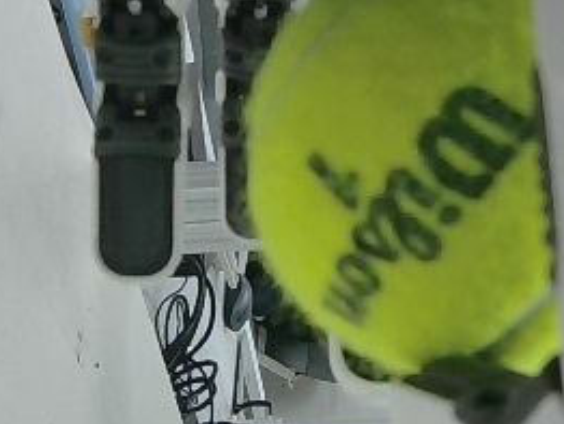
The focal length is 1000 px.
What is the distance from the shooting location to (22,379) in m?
0.522

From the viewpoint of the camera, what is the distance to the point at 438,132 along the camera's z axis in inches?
4.36

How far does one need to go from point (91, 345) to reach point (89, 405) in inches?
1.51

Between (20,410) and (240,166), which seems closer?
(240,166)

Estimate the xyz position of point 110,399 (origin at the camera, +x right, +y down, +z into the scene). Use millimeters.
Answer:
(-117, 128, 678)

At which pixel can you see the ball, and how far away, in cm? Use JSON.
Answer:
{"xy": [403, 151], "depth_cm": 11.2}

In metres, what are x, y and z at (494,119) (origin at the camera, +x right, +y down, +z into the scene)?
(0.023, -0.010, 0.110)

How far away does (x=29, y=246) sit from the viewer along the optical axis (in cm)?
54.2

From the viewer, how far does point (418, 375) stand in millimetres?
120

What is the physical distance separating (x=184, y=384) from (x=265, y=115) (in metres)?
0.851

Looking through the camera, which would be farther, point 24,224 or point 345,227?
point 24,224

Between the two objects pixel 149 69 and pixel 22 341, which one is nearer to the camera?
pixel 149 69

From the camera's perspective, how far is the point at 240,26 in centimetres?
18.0

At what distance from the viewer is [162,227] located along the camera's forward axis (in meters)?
0.186

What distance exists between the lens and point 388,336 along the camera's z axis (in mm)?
122

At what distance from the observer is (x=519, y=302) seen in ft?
0.379

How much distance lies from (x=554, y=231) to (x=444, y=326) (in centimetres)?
3.3
